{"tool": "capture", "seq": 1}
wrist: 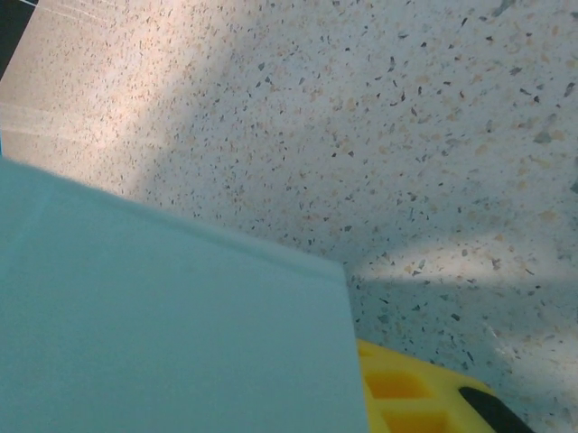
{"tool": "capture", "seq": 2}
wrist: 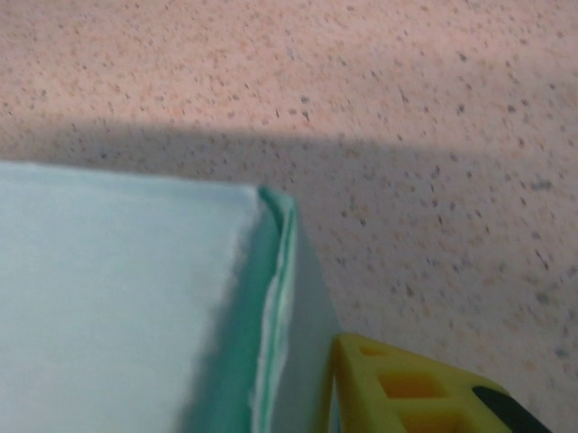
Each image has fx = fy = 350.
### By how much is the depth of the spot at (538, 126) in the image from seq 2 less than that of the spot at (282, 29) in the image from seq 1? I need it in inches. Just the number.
1.0

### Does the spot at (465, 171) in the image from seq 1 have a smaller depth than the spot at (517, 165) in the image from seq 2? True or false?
True

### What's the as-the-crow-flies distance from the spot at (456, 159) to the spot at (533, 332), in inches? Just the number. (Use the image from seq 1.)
2.3

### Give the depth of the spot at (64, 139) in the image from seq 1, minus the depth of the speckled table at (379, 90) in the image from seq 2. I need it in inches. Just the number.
8.2

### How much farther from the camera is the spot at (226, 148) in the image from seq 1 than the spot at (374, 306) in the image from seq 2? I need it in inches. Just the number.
2.9

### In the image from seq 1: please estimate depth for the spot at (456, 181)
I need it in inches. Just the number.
4.8

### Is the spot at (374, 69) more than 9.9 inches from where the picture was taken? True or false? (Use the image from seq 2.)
False

